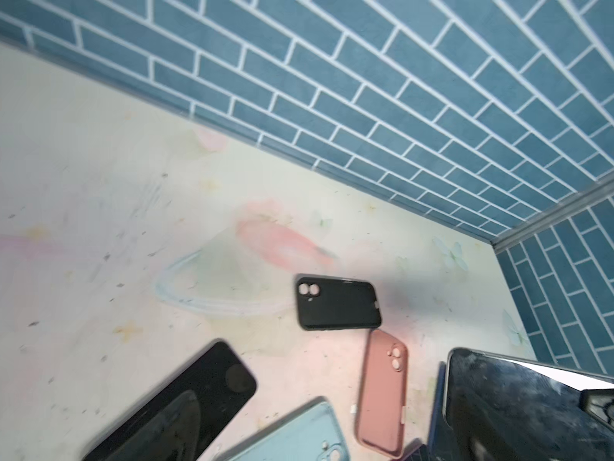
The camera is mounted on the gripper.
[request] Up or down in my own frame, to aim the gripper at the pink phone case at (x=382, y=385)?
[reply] In gripper coordinates, the vertical direction toward the pink phone case at (x=382, y=385) is down.
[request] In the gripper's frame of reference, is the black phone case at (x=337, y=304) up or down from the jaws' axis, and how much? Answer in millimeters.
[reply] The gripper's vertical error to the black phone case at (x=337, y=304), expressed in its own frame, is 164 millimeters down.
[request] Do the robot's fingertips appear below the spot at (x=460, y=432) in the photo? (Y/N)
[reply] N.
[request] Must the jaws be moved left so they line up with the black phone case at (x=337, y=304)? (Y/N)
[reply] N.
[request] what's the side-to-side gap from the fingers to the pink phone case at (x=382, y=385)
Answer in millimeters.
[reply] Roughly 91 millimeters to the right for the pink phone case at (x=382, y=385).
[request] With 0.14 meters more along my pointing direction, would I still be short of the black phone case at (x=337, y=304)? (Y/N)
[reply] Y.
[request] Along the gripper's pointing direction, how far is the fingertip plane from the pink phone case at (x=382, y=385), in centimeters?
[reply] 19.9 centimeters ahead.
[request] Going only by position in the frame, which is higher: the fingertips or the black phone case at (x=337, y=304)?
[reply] In the frame, the black phone case at (x=337, y=304) appears higher than the fingertips.
